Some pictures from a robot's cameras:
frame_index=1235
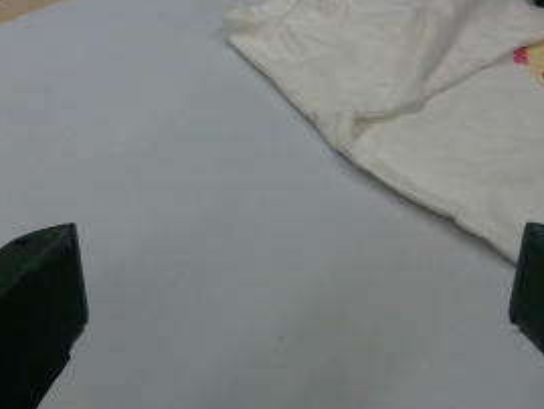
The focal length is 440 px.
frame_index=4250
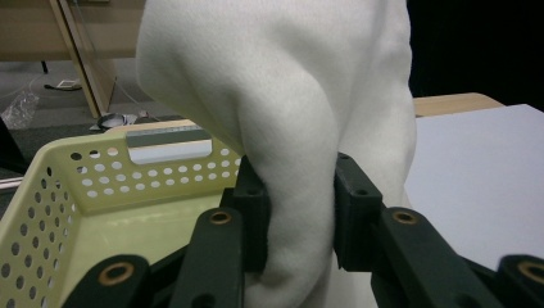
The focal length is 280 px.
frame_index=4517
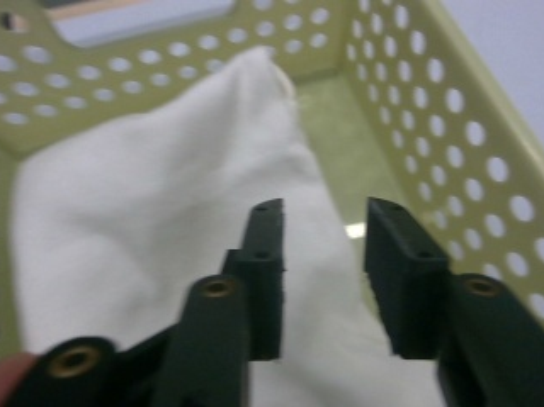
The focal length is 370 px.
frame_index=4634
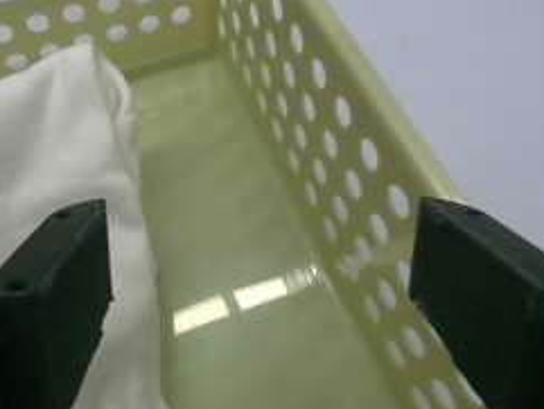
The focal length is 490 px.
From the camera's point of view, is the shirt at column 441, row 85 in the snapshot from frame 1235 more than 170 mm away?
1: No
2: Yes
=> 2
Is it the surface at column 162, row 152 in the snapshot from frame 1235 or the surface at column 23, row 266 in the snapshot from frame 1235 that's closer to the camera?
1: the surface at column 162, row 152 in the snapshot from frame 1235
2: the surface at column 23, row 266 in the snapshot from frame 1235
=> 2
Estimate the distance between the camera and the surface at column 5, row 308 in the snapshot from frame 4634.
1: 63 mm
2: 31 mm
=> 1
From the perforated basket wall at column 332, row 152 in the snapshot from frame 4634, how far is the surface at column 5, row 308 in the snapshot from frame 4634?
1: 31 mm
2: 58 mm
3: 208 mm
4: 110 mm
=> 4
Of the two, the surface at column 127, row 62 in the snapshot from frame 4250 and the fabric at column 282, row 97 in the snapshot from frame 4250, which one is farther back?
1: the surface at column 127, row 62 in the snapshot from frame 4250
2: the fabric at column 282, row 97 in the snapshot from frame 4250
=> 1
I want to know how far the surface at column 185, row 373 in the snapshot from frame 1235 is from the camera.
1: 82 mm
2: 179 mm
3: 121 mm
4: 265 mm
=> 2
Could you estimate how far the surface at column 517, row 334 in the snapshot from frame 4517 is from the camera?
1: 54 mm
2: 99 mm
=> 1
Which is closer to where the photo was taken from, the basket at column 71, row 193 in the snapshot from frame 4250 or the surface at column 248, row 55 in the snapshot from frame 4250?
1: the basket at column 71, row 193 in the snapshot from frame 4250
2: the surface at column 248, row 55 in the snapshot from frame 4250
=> 2
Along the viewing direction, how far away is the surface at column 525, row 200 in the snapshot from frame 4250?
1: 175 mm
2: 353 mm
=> 2
